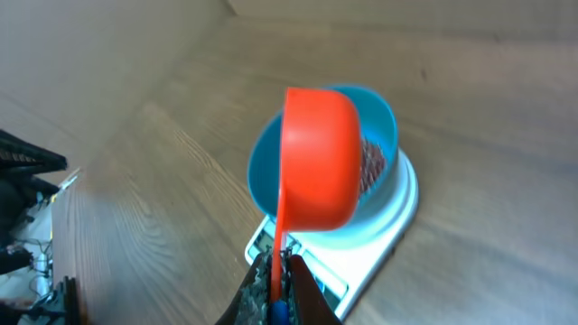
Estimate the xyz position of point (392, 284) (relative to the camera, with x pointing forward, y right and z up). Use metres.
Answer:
(0.291, 0.105, -0.124)

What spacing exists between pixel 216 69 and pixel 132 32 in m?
0.276

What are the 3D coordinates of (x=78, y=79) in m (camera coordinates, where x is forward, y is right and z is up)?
(0.806, -0.578, 0.225)

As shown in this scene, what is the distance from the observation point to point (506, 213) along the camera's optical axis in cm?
27.4

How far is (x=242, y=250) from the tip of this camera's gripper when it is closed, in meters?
0.335

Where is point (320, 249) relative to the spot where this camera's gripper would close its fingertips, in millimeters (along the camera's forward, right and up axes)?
(232, 37, -64)

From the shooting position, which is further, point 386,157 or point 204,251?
point 204,251

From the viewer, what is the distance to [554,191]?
10.41 inches

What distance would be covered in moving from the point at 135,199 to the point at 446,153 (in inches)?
23.72

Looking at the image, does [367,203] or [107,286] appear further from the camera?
[107,286]

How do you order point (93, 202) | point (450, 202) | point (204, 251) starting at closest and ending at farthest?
point (450, 202) → point (204, 251) → point (93, 202)

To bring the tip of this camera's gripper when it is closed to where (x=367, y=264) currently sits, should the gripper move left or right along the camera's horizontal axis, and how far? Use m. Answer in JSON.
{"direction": "right", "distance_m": 0.081}

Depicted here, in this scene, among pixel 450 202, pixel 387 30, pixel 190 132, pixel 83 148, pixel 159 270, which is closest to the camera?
pixel 450 202

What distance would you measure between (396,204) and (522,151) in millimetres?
141

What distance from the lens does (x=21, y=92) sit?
0.753 meters

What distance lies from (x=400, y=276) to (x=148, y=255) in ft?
1.385

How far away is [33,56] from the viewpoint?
73.3 centimetres

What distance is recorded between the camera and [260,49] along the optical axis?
0.721 m

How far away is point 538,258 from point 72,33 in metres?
1.009

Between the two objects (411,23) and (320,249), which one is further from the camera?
(411,23)

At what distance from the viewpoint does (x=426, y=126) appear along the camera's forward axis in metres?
0.368

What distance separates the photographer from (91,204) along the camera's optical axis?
2.419ft

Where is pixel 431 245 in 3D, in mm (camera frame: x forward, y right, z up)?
(293, 145, -84)

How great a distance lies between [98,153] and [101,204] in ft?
0.873

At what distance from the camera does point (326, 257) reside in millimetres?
318

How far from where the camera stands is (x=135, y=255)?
53.1 cm

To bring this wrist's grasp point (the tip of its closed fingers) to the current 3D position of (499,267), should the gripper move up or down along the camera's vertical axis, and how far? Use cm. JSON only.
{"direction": "down", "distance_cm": 5.9}
